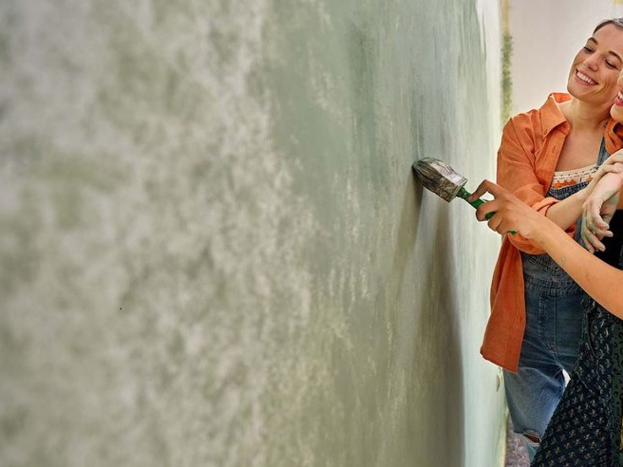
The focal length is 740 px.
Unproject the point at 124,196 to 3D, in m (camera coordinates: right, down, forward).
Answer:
(-0.10, -0.02, 0.39)

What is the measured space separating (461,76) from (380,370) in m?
1.00

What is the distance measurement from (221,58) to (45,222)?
7.8 inches

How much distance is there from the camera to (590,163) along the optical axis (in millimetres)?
1572

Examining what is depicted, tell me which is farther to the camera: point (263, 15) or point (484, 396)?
point (484, 396)

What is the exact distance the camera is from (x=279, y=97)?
23.2 inches

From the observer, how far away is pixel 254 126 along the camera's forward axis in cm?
54

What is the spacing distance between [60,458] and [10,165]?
0.14 meters

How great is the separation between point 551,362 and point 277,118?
1358mm

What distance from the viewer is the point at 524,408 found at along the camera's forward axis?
5.96 ft

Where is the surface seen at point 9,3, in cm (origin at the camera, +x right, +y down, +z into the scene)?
(-12, -10, 31)

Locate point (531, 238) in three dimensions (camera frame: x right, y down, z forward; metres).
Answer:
(0.37, 0.01, 1.25)

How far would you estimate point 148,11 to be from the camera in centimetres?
41

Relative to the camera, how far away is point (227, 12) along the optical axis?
50 centimetres

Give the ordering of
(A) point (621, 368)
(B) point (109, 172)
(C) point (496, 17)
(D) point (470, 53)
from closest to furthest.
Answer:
(B) point (109, 172) < (A) point (621, 368) < (D) point (470, 53) < (C) point (496, 17)

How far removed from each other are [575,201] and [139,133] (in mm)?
1191

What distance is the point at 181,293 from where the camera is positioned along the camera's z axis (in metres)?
0.44

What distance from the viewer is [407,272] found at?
3.58 ft

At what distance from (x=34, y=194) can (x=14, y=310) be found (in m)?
0.05

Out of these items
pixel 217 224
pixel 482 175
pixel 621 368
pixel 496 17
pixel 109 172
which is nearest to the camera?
pixel 109 172

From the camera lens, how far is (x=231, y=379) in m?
0.51

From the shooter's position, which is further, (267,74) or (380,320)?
(380,320)

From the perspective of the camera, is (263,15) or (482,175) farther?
(482,175)
